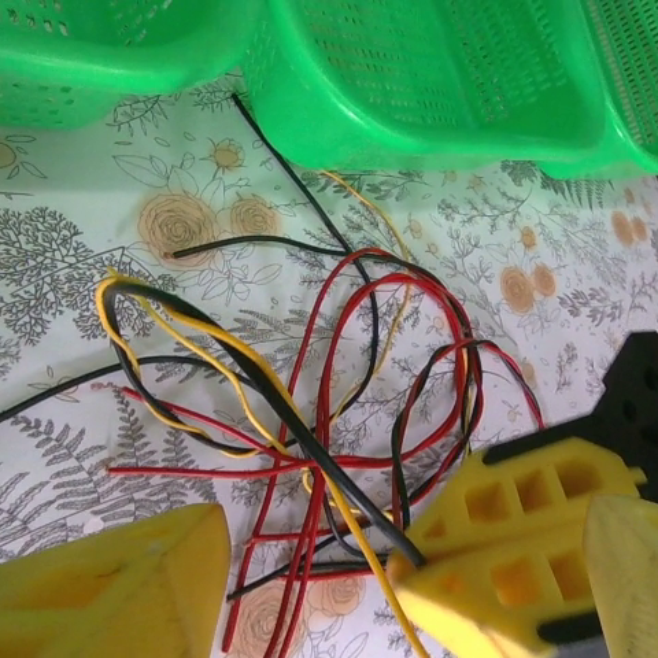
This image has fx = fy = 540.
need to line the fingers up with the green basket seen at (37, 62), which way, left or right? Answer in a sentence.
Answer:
Aligning the TCP with the green basket seen at (37, 62) requires a shift to the left.
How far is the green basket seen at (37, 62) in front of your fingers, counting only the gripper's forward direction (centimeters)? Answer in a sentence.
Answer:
The green basket seen at (37, 62) lies ahead of the gripper tips, along the gripper axis, by 9.8 cm.
